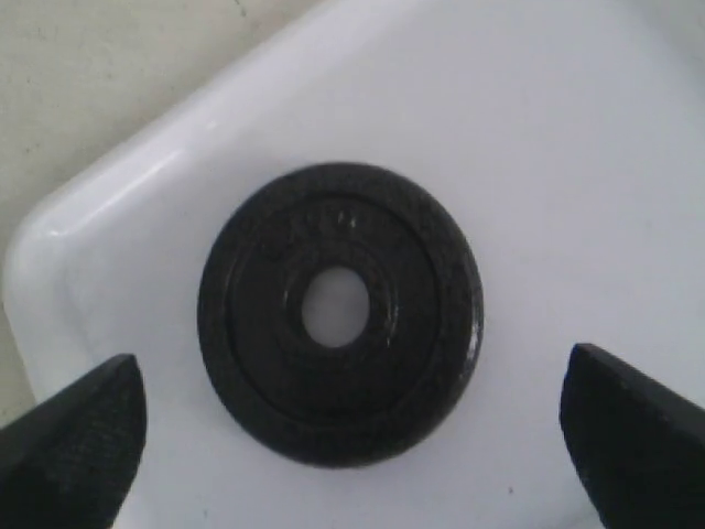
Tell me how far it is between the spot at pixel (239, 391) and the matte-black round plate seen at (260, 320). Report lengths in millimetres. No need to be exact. 22
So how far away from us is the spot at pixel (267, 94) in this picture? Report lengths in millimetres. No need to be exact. 199
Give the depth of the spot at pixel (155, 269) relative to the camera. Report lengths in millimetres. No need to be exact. 199
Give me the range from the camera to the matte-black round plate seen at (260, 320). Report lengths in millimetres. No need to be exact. 172
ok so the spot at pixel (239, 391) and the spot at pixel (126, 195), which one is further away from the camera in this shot spot at pixel (126, 195)
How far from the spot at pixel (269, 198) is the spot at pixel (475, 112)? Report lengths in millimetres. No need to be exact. 76
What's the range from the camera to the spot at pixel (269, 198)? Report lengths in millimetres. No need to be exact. 178
